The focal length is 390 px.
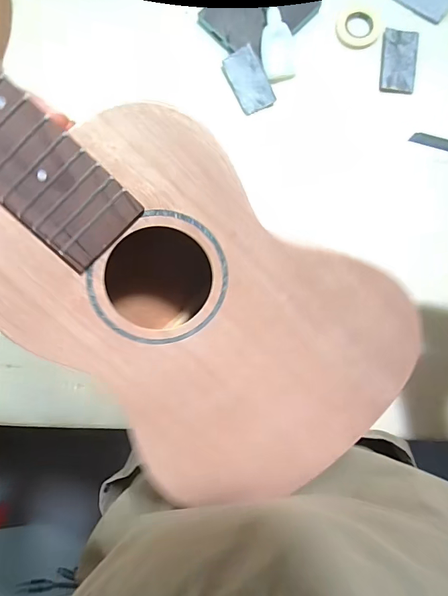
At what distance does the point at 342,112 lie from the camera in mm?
487

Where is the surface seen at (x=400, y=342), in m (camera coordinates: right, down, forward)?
(0.120, 0.030, 0.266)

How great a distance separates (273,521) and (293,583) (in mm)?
40

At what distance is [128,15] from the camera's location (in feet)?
1.641

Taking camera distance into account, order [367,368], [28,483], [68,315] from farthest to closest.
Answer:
[28,483]
[367,368]
[68,315]

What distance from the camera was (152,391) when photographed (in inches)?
9.21

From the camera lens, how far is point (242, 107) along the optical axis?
478 millimetres

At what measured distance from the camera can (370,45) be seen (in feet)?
1.585

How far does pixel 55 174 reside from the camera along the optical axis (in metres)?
0.184

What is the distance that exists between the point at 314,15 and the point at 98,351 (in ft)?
1.625

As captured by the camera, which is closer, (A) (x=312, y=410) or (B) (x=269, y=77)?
(A) (x=312, y=410)

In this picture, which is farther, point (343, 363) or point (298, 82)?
point (298, 82)

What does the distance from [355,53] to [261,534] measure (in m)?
0.530

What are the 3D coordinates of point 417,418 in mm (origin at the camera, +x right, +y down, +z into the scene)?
(221, 138, 449)

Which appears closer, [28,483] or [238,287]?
[238,287]

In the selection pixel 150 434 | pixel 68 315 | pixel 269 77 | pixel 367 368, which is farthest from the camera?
pixel 269 77

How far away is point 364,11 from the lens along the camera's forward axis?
0.483m

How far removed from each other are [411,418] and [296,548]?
1.071ft

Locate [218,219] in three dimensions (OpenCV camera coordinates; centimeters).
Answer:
(-0.3, -4.3, 21.3)

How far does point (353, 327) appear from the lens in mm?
256

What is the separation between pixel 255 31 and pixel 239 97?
7.6cm

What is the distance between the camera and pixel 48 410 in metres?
0.461

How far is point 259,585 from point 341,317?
15.1cm
